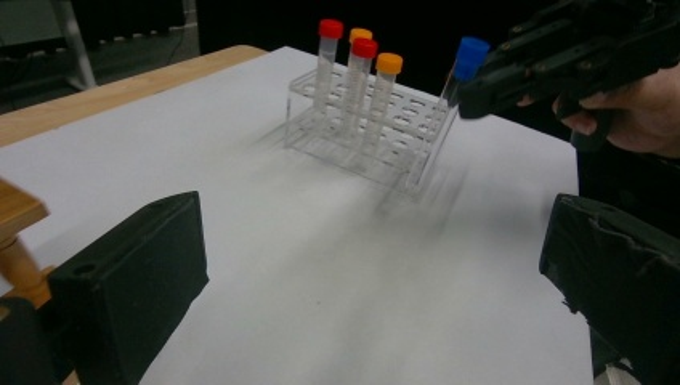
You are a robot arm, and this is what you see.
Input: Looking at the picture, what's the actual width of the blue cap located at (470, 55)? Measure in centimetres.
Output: Close to 1.5 cm.
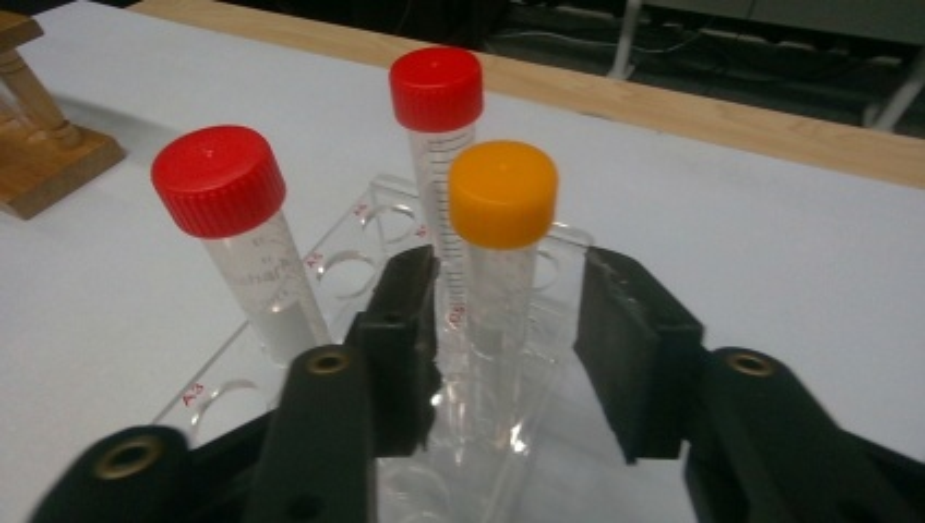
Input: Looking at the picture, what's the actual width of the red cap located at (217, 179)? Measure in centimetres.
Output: Close to 1.9 cm.
